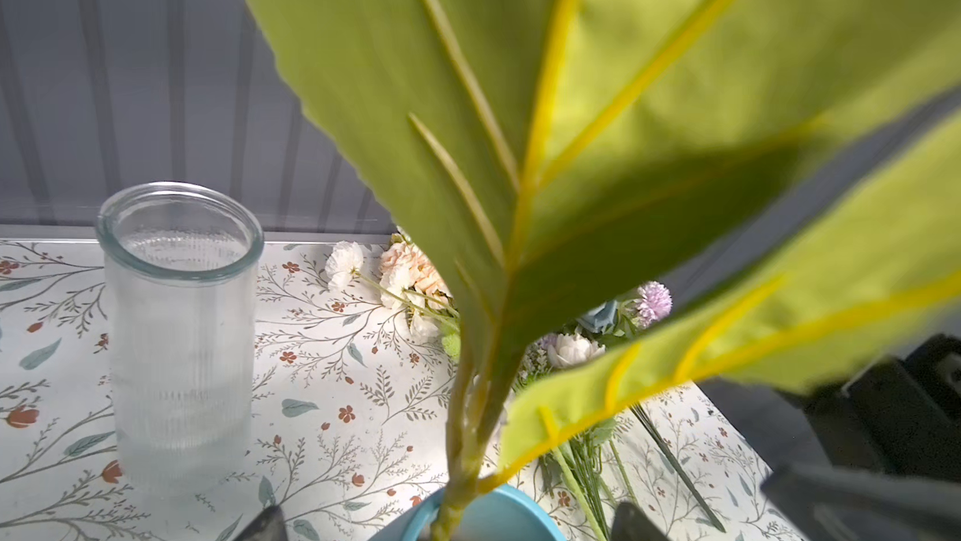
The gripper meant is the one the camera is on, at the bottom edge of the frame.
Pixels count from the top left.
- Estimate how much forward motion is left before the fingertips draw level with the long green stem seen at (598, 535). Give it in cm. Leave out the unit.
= 18.4
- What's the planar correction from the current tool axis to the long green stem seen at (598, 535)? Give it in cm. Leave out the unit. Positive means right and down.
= +15.2, +27.5
